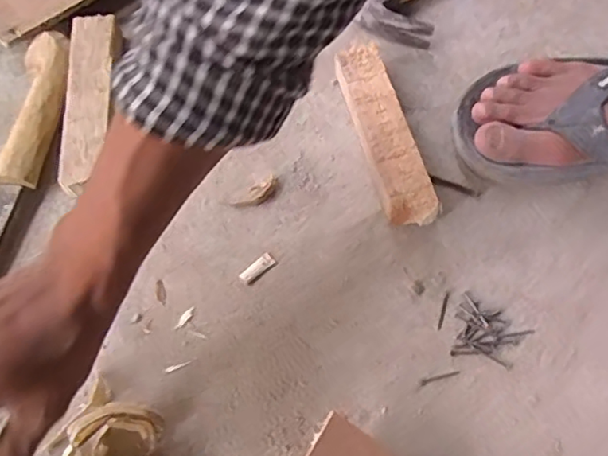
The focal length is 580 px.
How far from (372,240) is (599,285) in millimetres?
181

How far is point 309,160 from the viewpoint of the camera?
500 millimetres

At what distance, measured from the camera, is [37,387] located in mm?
296

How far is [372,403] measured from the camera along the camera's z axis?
1.390 feet

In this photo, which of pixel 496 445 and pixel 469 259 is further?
pixel 469 259

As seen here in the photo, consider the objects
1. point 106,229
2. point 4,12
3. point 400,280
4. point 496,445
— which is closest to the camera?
point 106,229

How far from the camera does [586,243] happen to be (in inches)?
18.68

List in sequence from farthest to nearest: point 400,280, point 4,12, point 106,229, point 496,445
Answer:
point 4,12
point 400,280
point 496,445
point 106,229

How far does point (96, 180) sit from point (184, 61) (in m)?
0.08

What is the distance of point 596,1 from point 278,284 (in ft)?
1.36

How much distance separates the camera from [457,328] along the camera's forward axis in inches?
17.56

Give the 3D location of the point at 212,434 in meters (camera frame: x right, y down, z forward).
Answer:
(-0.066, 0.149, 0.415)

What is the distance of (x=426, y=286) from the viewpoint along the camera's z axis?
45.9 cm

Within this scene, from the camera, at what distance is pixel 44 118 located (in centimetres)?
48.6

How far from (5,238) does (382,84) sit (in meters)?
0.33

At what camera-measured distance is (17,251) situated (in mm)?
463

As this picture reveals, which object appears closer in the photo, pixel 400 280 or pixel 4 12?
pixel 400 280

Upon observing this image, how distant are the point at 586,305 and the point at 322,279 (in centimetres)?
20.6

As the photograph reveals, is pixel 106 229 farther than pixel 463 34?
No

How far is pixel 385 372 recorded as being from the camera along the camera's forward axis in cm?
43.3

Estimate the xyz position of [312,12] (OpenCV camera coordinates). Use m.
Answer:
(0.004, -0.102, 0.278)

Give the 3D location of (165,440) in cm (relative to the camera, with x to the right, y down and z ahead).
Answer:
(-9.9, 15.3, 41.4)

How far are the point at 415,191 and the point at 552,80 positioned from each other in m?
0.17
